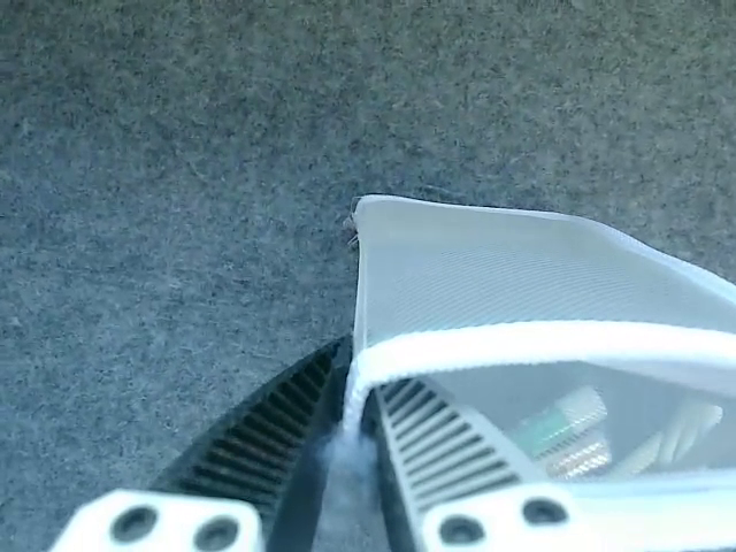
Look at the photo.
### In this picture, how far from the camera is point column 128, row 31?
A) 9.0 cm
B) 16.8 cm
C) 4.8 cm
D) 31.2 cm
D

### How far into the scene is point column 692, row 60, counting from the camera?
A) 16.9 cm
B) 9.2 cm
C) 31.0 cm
C

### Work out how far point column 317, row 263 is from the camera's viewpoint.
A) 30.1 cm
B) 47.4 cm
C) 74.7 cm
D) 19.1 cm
A

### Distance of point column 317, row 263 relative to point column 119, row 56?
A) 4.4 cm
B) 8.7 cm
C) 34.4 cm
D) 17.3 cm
D

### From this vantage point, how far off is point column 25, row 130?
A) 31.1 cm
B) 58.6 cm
A

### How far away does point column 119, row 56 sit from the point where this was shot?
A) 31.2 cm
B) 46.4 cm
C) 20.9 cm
A

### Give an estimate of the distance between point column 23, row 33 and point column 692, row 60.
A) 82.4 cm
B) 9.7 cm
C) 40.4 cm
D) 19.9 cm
C

